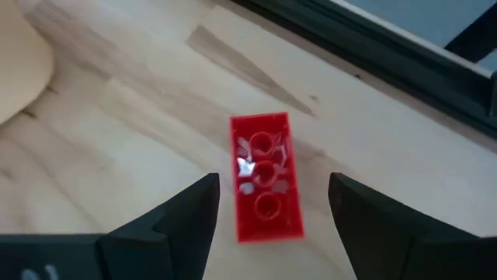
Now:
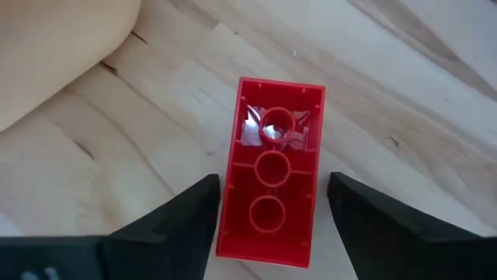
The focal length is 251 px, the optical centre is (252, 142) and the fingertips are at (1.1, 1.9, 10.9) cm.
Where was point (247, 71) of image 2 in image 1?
[133, 110]
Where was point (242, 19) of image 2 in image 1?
[129, 74]
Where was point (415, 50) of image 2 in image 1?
[245, 81]
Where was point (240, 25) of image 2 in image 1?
[127, 78]
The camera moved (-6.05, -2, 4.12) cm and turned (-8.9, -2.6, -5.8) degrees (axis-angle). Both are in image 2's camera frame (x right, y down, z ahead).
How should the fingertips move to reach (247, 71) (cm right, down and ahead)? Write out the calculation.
In image 1: (133, 110)
Lens distortion: small
Corrected for the turn = (133, 110) rotated by (8.9, 2.6, 5.8) degrees = (149, 59)
Parallax in x = 149 - 247 = -98 px
Pixels from centre = 149 - 252 = -103 px
Depth = (focal length · move right - pixels from centre · move ahead) / parallax = (251 · (-6.05) - (-103) · 4.12) / (-98) = (-1518.55 - (-424.36)) / (-98) = -1094.19 / (-98) = 11.2 cm
Right of the camera = (x - centre x) · depth / focal length = (247 - 252) · 11.2 / 251 = -0.2 cm
Down from the camera = (y - centre y) · depth / focal length = (71 - 142) · 11.2 / 251 = -3.2 cm
From the fingertips = (right, down, depth) - fingertips = (-0.2, -3.2, 11.2) - (1.1, 1.9, 10.9) = (-1.3, -5.1, 0.3) cm
Between the fingers? no
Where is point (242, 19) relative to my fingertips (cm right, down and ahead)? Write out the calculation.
In image 1: (129, 74)
Lens distortion: small
Corrected for the turn = (129, 74) rotated by (8.9, 2.6, 5.8) degrees = (146, 20)
Parallax in x = 146 - 242 = -96 px
Pixels from centre = 146 - 252 = -106 px
Depth = (focal length · move right - pixels from centre · move ahead) / parallax = (251 · (-6.05) - (-106) · 4.12) / (-96) = (-1518.55 - (-436.72)) / (-96) = -1081.83 / (-96) = 11.3 cm
Right of the camera = (x - centre x) · depth / focal length = (242 - 252) · 11.3 / 251 = -0.5 cm
Down from the camera = (y - centre y) · depth / focal length = (19 - 142) · 11.3 / 251 = -5.5 cm
From the fingertips = (right, down, depth) - fingertips = (-0.5, -5.5, 11.3) - (1.1, 1.9, 10.9) = (-1.6, -7.4, 0.4) cm
Between the fingers? no
